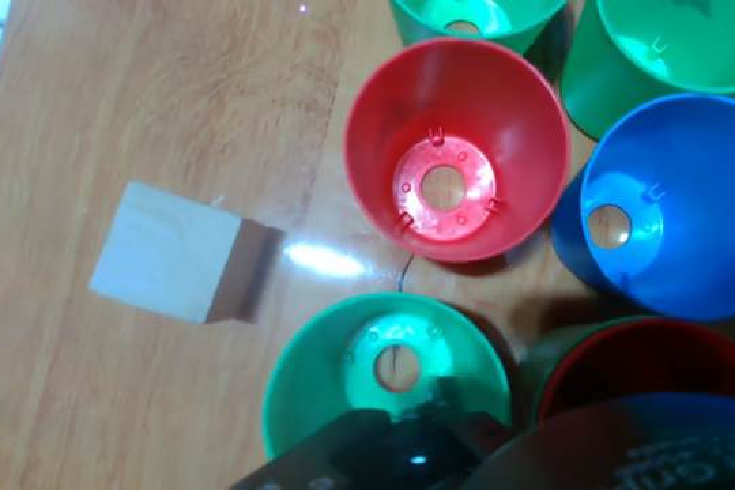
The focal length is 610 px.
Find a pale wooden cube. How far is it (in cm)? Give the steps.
Pixel: (183, 249)
Edges: (164, 313), (200, 204)
Size in pixels = sqrt((200 - 164)^2 + (313 - 204)^2) = 115 px
Real size ≈ 4.5 cm
Depth = focal length * real size / size in pixels = 610 * 4.5 / 115 = 23.9 cm
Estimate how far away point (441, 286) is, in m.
0.297
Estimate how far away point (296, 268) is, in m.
0.298
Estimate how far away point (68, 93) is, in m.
0.302
